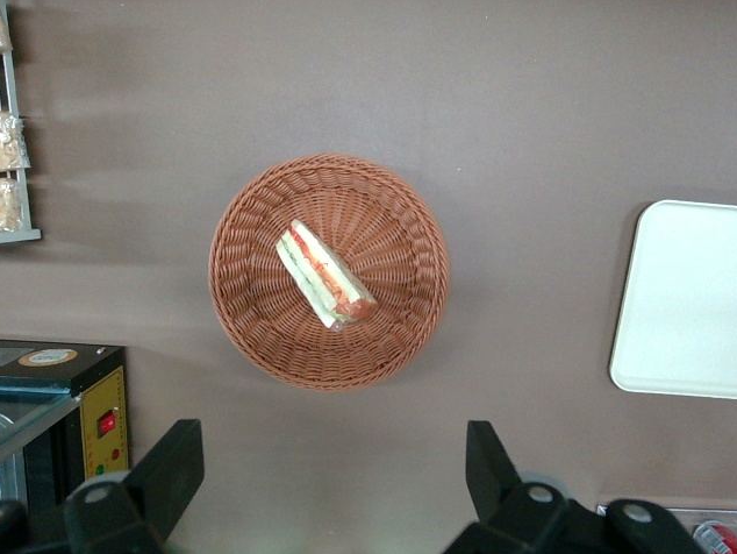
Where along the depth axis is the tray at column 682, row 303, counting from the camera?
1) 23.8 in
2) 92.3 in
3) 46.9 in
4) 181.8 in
1)
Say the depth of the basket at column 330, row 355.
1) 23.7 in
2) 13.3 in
1)
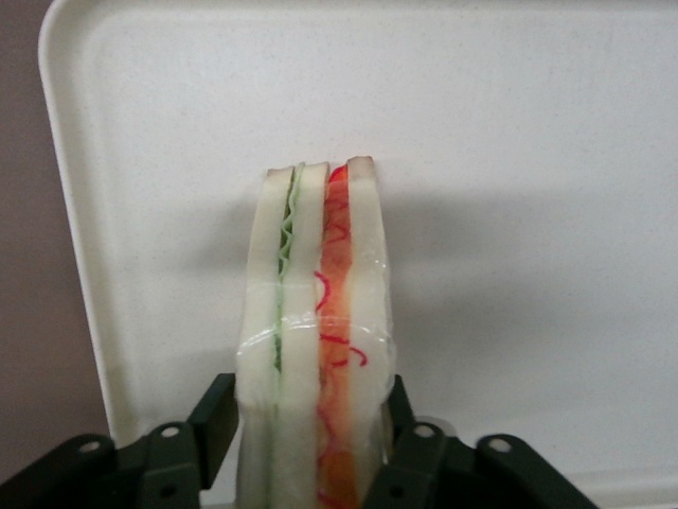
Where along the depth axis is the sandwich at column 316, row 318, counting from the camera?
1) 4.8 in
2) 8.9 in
1)
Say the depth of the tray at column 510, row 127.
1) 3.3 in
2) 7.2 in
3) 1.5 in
2)
